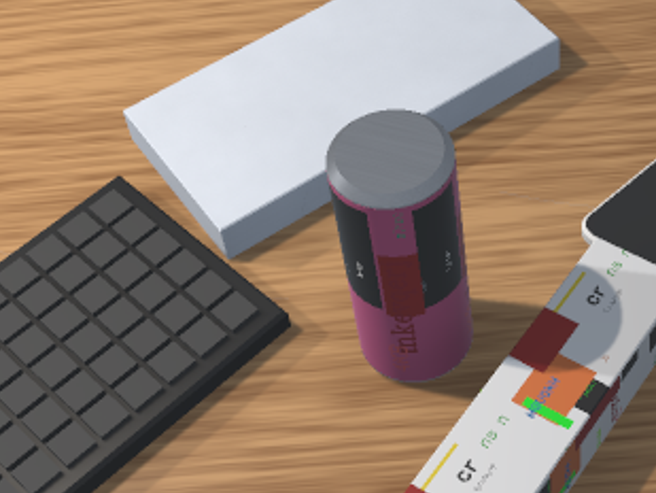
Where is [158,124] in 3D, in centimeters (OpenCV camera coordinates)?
(-8.7, -6.3, 81.4)

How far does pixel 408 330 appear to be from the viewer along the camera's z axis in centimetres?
68.9

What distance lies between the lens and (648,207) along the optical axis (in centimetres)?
76.0

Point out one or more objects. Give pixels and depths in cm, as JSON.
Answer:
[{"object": "box", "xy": [512, 455], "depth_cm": 65.4}]

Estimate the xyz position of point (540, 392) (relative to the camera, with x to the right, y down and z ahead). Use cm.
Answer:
(9.0, 6.2, 67.0)

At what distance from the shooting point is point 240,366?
29.15 inches

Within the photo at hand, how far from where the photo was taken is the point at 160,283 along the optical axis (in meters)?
0.759

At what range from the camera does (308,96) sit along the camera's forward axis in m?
0.812

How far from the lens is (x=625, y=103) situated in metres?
0.814

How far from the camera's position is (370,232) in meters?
0.638

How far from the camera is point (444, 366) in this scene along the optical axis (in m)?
0.717
